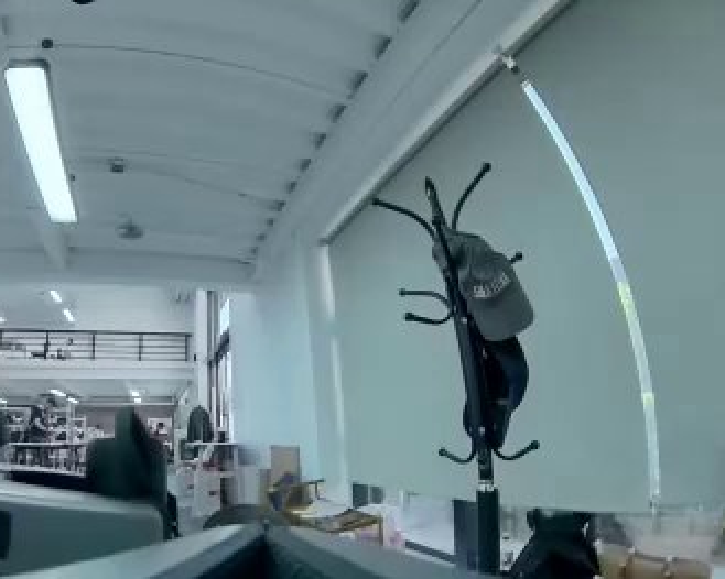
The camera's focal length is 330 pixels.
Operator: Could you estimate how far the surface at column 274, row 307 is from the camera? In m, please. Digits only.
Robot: 2.87
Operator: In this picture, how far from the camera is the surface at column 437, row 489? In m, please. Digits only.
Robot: 1.44
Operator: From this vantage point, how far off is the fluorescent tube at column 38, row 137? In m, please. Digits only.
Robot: 1.11
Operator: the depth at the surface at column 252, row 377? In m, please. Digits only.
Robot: 3.10
